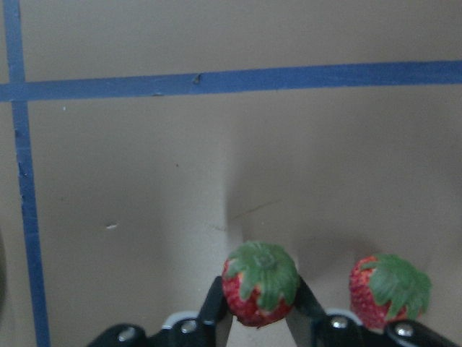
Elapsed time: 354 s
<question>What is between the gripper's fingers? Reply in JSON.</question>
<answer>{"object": "strawberry", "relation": "between", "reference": "gripper fingers"}</answer>
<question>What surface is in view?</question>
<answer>It is a flat, plain greyish surface with a few small marks.</answer>
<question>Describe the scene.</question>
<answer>A dark gripper holds a red strawberry with a green leafy top. A second strawberry sits to the right on a plain greyish surface. Strips of blue tape cross near the top and left of the view.</answer>
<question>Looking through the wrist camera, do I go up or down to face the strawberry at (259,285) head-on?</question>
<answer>Up.</answer>
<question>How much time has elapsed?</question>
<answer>The elapsed time is 354 s.</answer>
